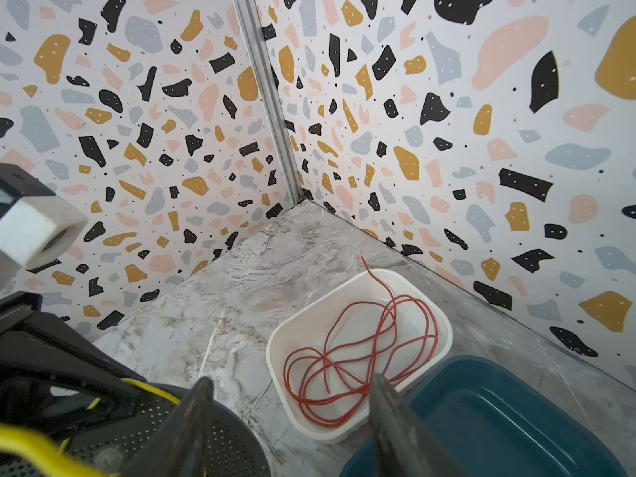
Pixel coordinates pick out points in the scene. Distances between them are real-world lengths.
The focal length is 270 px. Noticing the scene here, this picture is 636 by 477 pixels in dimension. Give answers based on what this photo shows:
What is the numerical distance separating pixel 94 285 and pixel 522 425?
79.1 centimetres

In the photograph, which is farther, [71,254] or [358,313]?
[71,254]

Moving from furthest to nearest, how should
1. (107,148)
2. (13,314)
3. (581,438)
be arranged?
(107,148) > (581,438) > (13,314)

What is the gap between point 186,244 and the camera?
26.33 inches

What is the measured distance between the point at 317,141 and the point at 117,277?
0.56 meters

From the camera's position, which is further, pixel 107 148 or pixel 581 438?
pixel 107 148

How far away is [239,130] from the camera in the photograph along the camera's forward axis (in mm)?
639

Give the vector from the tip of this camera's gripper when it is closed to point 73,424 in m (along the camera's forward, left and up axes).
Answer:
(0.047, 0.130, -0.051)

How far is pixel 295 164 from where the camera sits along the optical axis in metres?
0.75

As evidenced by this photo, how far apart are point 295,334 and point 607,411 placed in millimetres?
381

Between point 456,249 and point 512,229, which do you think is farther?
point 456,249

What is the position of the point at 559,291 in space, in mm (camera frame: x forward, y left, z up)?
(385, -310, -64)

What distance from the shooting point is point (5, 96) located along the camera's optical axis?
386 millimetres

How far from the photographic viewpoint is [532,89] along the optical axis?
11.61 inches

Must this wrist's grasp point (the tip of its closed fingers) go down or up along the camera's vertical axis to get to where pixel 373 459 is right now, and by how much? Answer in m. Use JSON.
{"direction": "down", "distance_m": 0.177}

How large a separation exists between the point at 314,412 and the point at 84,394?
11.86 inches

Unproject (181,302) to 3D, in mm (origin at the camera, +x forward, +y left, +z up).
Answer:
(579, 311, -136)

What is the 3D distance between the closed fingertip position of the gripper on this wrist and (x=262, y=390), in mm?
376

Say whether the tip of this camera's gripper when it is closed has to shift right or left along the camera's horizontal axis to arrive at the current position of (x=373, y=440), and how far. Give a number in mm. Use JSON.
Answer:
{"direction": "right", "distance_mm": 29}

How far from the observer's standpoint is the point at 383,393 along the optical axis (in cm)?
8.5

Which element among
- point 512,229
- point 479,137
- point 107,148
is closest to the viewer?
point 479,137

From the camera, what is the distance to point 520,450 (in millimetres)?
328

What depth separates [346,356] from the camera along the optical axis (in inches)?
16.94

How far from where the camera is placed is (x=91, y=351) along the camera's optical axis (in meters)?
0.15

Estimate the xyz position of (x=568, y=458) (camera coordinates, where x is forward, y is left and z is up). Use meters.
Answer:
(0.304, -0.252, -0.210)

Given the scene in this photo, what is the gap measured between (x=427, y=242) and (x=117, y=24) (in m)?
0.67

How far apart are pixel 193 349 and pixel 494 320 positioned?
20.13 inches
